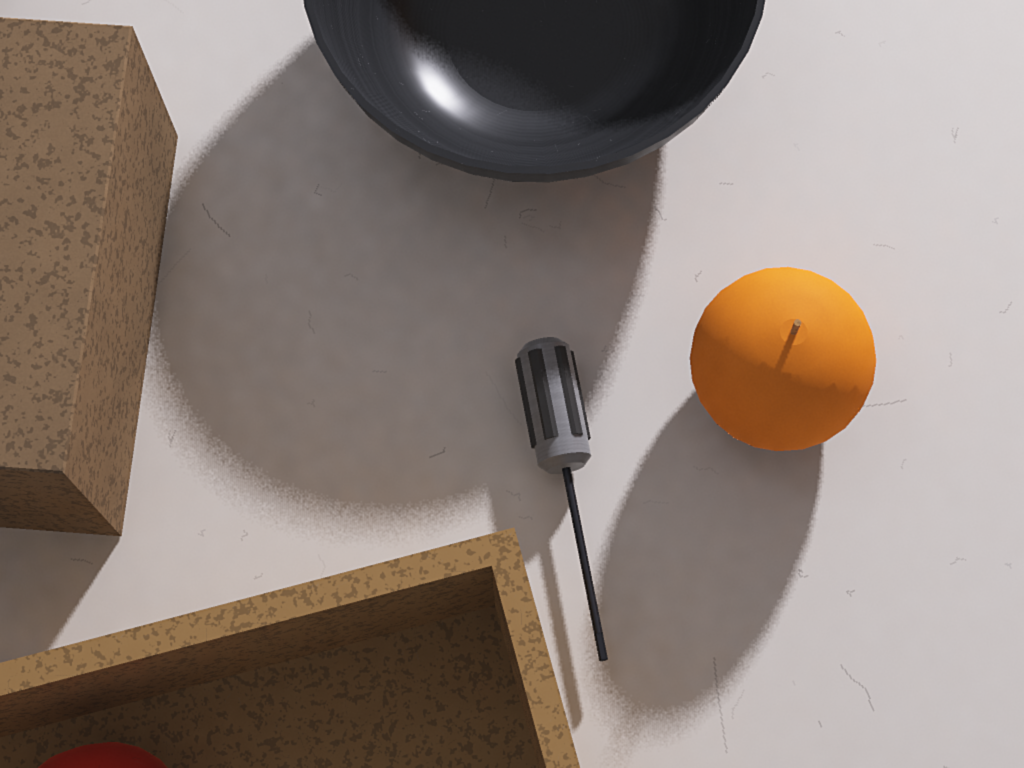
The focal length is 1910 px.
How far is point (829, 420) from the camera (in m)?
0.684
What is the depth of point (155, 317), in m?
0.745
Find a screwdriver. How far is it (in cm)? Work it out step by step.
Location: (559, 435)
Edge pixels: (540, 338), (604, 660)
Span in the image = sqrt((604 - 540)**2 + (660 - 338)**2) = 328 px
Actual span ~ 12.3 cm
Distance = focal length * actual span / span in the image = 1910 * 12.3 / 328 = 71.6 cm
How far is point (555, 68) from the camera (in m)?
0.772
